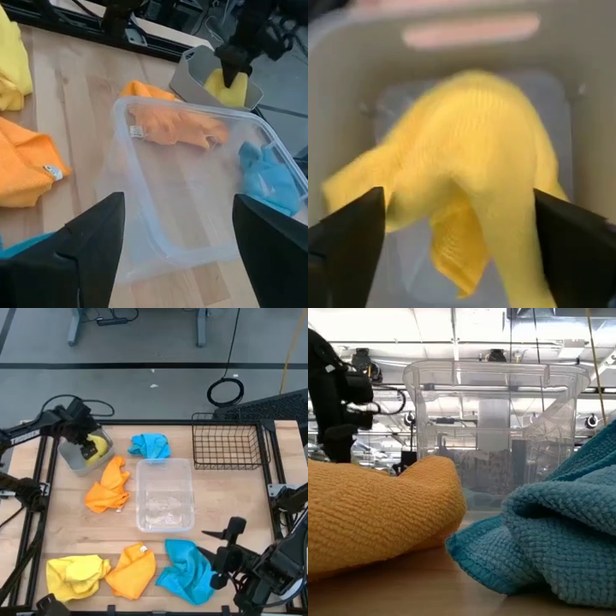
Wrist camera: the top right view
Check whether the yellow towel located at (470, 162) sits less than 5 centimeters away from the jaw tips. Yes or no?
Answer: yes
